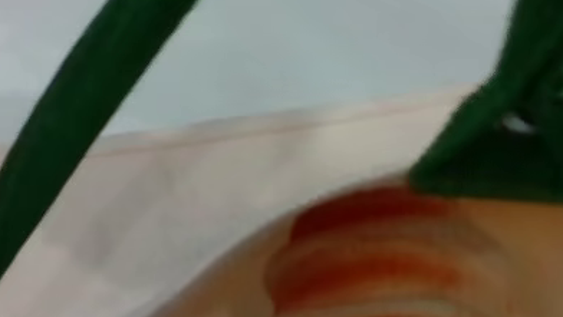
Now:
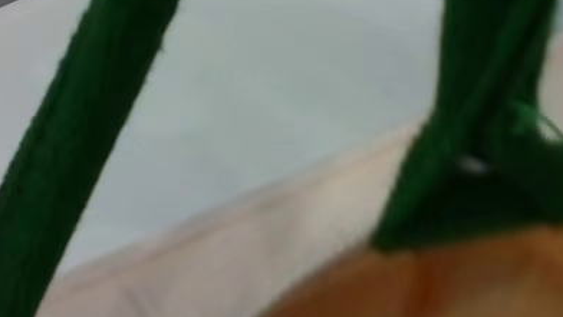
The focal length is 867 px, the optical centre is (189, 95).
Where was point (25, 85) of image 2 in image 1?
out of view
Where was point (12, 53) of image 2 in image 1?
out of view
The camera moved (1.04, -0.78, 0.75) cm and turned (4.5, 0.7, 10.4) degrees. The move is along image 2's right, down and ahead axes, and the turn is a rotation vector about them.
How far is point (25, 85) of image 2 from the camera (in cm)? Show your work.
In image 1: out of view, so can't triangulate
Depth by eye ~ 59.7 cm
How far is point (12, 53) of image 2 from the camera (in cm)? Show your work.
In image 1: out of view, so can't triangulate
Depth by eye ~ 63.7 cm
